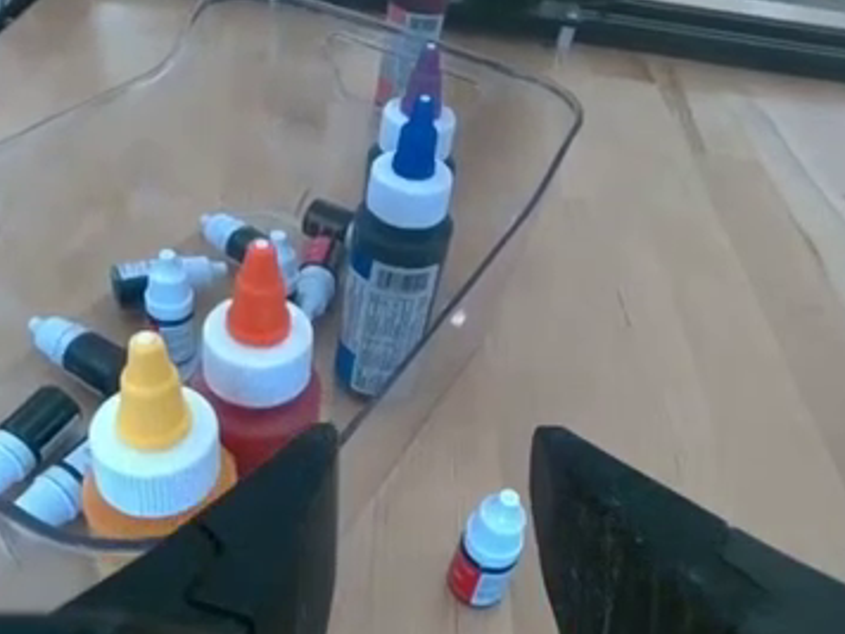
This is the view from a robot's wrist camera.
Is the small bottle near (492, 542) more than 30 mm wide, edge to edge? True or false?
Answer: False.
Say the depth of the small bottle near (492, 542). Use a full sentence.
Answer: The camera is separated from the small bottle near (492, 542) by 22.7 cm.
